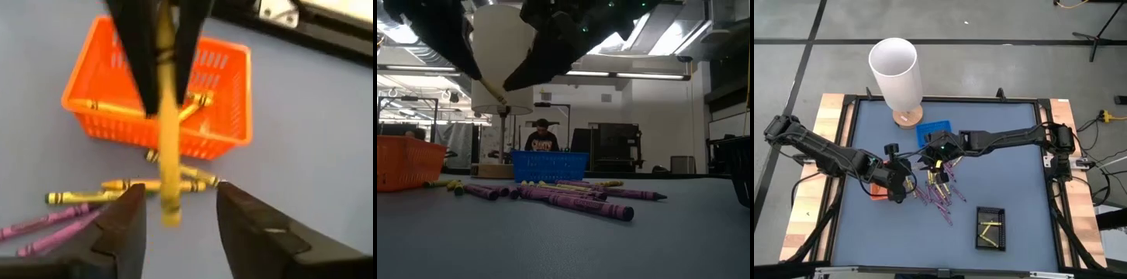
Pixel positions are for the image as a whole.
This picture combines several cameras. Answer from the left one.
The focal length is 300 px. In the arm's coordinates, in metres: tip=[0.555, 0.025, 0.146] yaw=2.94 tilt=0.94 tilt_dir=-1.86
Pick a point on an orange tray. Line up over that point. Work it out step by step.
Orange tray: at (227, 79)
Going straight down, the gripper lands at: (175, 209)
Error right in the picture ≈ 0.080 m
Error up in the picture ≈ 0.182 m
Picture right, in the arm's axes = (cos(yaw), sin(yaw)) = (cos(2.94), sin(2.94)) = (-0.980, 0.200)
Picture up, in the arm's axes = (-sin(yaw), cos(yaw)) = (-0.200, -0.980)
Move = error right × picture right + error up × picture up = 0.080 × (-0.980, 0.200) + 0.182 × (-0.200, -0.980) = (-0.115, -0.162) m
Target = tip + move = (0.555, 0.025) + (-0.115, -0.162) = (0.440, -0.137) m
Distance to move = √((-0.115)² + (-0.162)²) = 0.199 m
Lined up before the move (within 0.02 m)? 0.199 ≥ 0.02, so no
